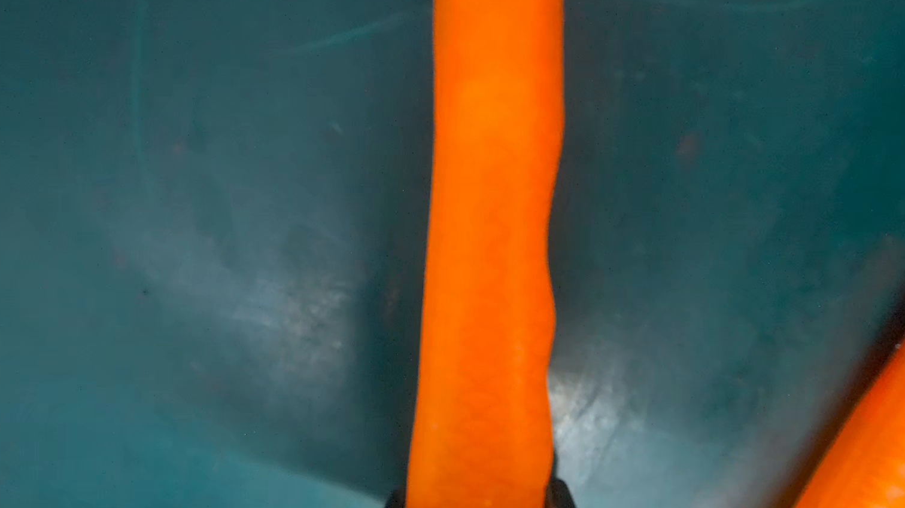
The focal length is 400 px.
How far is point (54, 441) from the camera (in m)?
0.091
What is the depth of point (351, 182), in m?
0.070
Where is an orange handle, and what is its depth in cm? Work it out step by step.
Pixel: (482, 433)
Edge pixels: (423, 299), (553, 306)
Size in the image = √((553 − 423)² + (306 − 299)²) = 130 px
Actual size ≈ 2.2 cm
Distance from the camera = focal length × actual size ÷ size in the image = 400 × 2.2 ÷ 130 = 6.8 cm
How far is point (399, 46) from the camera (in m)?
0.062
